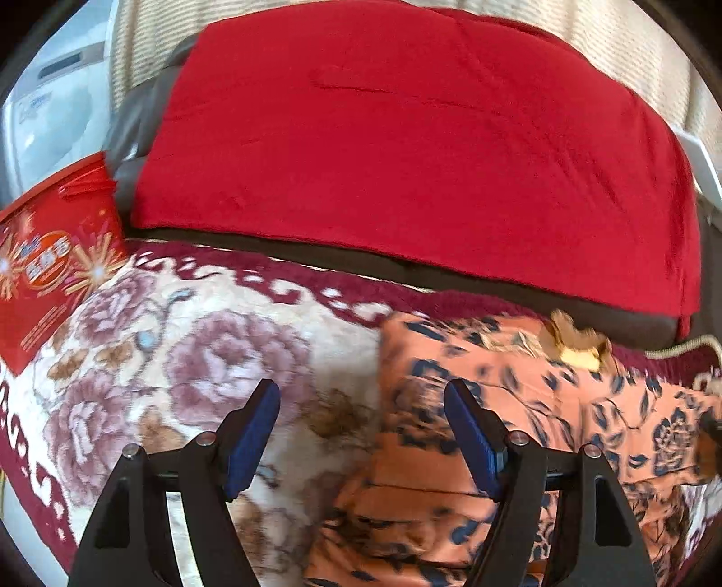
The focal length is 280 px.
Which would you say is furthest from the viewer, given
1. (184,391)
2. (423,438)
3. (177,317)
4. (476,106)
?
(476,106)

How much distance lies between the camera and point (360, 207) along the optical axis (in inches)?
12.79

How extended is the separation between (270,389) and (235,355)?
127 mm

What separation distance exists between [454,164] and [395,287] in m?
0.18

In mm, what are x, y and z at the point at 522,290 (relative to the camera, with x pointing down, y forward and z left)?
(-25, 318, -213)

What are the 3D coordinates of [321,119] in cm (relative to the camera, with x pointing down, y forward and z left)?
(-26.0, 31.0, 5.3)

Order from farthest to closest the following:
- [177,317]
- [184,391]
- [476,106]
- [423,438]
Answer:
1. [476,106]
2. [177,317]
3. [184,391]
4. [423,438]

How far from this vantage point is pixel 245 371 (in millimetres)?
207

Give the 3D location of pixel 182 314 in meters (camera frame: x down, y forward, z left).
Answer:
(0.004, 0.233, 0.176)

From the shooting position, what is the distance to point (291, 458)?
0.17m

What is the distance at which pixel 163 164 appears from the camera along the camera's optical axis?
33.5cm

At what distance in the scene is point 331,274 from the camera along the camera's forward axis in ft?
1.08

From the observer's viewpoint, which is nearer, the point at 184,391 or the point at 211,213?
the point at 184,391

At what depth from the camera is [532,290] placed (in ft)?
1.04

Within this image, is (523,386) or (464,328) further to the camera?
(464,328)

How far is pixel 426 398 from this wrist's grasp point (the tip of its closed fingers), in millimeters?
62

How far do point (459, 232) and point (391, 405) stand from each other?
23.7 centimetres

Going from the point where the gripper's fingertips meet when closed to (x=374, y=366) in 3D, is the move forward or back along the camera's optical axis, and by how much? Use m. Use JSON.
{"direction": "forward", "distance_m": 0.104}

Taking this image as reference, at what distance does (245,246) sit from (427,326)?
0.26 meters

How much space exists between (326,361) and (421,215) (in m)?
0.21

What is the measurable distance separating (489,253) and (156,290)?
40.7 centimetres

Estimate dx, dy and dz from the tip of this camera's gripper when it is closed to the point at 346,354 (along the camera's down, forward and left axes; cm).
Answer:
(0.4, 10.8, 1.2)

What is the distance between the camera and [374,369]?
0.23 metres

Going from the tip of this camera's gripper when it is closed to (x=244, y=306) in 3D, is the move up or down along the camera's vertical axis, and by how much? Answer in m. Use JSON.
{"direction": "up", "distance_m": 0.038}

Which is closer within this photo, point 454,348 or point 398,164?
point 454,348

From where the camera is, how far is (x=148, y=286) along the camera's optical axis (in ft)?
0.86

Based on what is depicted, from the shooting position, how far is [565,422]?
154mm
